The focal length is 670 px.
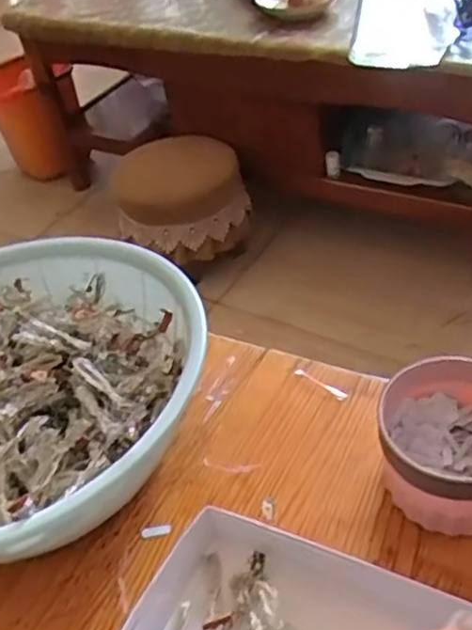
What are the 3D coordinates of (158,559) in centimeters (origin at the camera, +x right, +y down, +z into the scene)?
(-6.0, 18.9, 53.5)

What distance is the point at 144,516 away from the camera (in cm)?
56.3

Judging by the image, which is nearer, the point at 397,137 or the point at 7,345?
the point at 7,345

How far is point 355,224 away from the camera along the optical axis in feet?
5.13

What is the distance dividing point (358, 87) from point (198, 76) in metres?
0.38

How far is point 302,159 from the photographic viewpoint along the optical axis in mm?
1510

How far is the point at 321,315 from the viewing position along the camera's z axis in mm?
1463

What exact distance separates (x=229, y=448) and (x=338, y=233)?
1.08 metres

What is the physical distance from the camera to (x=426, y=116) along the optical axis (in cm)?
130.8

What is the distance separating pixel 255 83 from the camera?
55.23 inches

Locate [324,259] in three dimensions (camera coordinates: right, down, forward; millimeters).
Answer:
(218, -138, 1622)

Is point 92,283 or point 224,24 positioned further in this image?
point 224,24

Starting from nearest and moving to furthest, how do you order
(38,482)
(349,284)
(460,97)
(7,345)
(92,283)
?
(38,482), (7,345), (92,283), (460,97), (349,284)

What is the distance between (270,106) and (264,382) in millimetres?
939

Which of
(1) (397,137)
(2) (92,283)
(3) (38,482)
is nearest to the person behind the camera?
(3) (38,482)

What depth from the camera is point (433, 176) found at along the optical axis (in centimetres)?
143.1

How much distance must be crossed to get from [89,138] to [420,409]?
1597mm

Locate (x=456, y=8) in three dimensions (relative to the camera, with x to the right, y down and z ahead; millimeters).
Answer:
(456, -634, 1325)

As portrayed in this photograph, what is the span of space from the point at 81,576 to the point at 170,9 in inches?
69.76

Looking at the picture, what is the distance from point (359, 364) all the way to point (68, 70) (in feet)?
4.25

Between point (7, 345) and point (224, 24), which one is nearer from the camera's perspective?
point (7, 345)

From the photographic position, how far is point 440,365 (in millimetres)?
533

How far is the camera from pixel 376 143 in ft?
4.66
